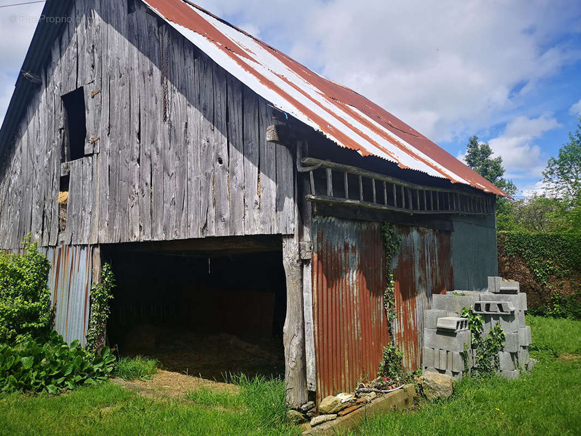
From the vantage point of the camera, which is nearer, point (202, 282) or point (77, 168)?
point (77, 168)

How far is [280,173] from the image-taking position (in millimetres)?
5680

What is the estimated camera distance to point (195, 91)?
6805mm

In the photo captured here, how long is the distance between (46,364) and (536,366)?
27.2ft

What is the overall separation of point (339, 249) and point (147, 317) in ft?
26.5

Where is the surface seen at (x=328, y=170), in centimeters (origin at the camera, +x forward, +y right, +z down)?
(577, 50, -62)

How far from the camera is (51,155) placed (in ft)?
30.7

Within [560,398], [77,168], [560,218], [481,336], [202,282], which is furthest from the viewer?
[560,218]

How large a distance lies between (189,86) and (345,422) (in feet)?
17.3

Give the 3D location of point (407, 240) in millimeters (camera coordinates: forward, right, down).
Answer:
(7910, 2117, 398)

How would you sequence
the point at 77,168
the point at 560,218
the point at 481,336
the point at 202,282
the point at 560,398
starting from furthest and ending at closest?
the point at 560,218 > the point at 202,282 > the point at 77,168 > the point at 481,336 > the point at 560,398

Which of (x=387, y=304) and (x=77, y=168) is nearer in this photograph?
(x=387, y=304)

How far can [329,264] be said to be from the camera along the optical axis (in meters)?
5.91

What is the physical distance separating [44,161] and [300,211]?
22.3ft

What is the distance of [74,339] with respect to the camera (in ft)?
27.2

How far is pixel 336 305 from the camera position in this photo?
597 centimetres

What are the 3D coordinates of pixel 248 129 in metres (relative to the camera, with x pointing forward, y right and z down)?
(6.09, -0.59, -1.23)

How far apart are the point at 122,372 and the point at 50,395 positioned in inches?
52.6

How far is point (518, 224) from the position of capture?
3164 centimetres

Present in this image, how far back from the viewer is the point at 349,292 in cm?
624

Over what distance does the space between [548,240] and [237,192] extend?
41.3ft

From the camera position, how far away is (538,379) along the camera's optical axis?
6.88 metres

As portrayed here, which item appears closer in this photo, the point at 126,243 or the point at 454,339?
the point at 454,339
